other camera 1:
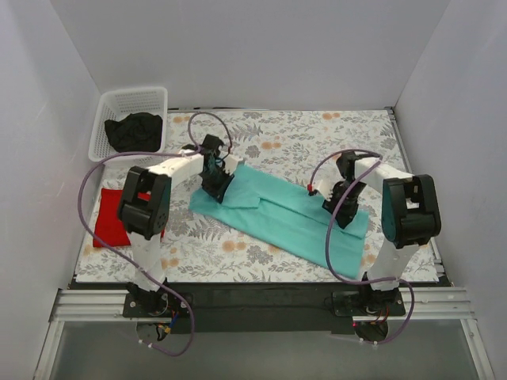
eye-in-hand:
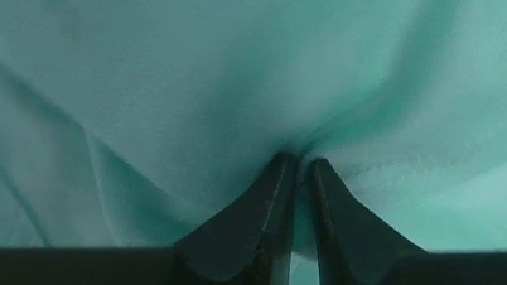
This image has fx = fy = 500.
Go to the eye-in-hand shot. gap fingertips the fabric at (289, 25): 1.7 inches.
